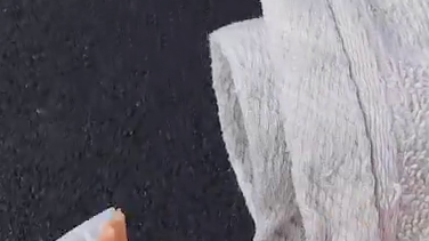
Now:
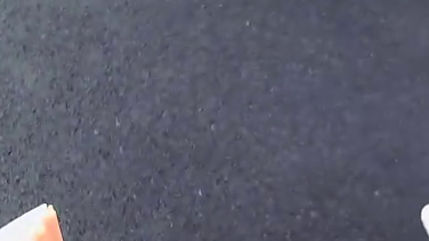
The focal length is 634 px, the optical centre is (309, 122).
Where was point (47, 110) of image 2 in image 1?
out of view
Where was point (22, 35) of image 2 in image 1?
out of view
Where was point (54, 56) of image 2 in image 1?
out of view
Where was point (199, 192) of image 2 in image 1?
out of view
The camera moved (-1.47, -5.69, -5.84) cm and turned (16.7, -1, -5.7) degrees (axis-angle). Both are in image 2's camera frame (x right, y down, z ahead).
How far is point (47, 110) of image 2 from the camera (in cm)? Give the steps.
Same point in image 1: out of view, so can't triangulate
Depth ~ 25.5 cm
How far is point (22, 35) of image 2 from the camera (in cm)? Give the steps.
Same point in image 1: out of view, so can't triangulate
Depth ~ 27.2 cm
